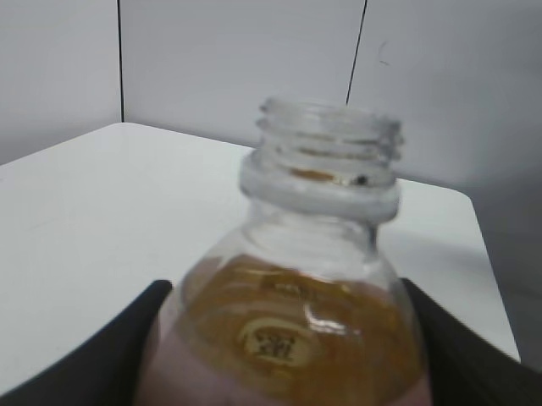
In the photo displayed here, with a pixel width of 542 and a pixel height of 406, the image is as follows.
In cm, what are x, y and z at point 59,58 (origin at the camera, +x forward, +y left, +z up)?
(61.1, 30.7, 18.9)

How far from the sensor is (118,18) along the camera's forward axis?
67.2 cm

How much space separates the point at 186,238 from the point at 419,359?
0.336 m

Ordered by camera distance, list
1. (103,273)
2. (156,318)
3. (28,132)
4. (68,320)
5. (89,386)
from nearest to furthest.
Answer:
(89,386) < (156,318) < (68,320) < (103,273) < (28,132)

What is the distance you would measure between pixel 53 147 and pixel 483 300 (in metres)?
0.550

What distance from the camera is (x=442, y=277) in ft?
1.321

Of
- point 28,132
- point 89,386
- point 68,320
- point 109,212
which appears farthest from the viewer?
point 28,132

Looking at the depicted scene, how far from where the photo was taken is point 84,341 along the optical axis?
0.936ft

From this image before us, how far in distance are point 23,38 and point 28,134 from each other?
0.435ft

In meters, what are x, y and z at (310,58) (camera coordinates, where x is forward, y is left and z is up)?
(0.608, -0.057, 0.190)

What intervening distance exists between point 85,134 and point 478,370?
2.146 feet

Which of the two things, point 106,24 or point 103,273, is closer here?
point 103,273

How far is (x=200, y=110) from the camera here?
68.9 centimetres

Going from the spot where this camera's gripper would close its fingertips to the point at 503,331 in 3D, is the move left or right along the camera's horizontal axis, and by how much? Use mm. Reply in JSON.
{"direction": "right", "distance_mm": 187}

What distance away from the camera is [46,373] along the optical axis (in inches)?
2.98

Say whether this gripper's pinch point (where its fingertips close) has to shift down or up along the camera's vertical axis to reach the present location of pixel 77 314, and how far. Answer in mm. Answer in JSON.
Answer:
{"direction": "down", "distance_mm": 56}

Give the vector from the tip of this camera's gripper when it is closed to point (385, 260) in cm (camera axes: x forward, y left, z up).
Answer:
(29.5, -11.1, -3.5)

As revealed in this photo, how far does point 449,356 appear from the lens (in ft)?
0.267

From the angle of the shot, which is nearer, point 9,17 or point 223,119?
point 9,17

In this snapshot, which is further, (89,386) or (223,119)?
(223,119)

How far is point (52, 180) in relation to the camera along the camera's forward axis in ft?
1.608

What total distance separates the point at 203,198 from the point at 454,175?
0.368 m

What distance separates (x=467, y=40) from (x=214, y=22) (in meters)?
0.353

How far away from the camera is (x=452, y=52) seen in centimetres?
55.3

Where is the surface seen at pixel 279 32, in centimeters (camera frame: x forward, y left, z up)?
(60.7, -1.2, 22.7)

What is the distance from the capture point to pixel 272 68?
24.74 inches

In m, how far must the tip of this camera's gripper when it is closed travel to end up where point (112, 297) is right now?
0.247
